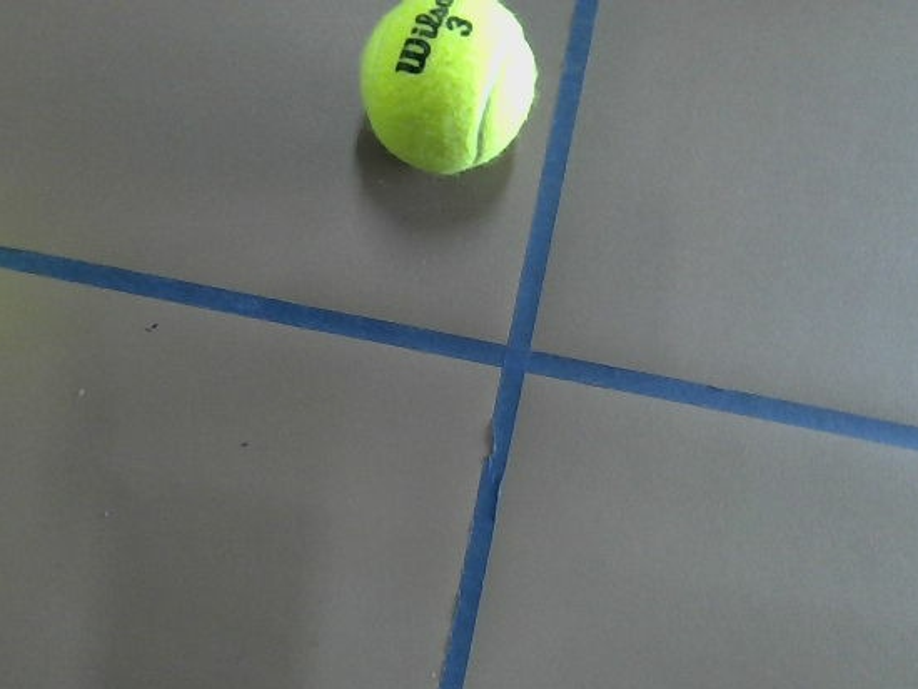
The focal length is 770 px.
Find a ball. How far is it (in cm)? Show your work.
Pixel: (449, 65)
Edge pixels: (361, 87), (534, 87)
Apparent span = 534 - 361 = 173 px
Real span ≈ 6.7 cm
Distance from the camera = focal length * real span / apparent span = 770 * 6.7 / 173 = 29.8 cm
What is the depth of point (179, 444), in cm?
33.9
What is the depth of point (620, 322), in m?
0.342
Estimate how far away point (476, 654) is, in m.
0.339
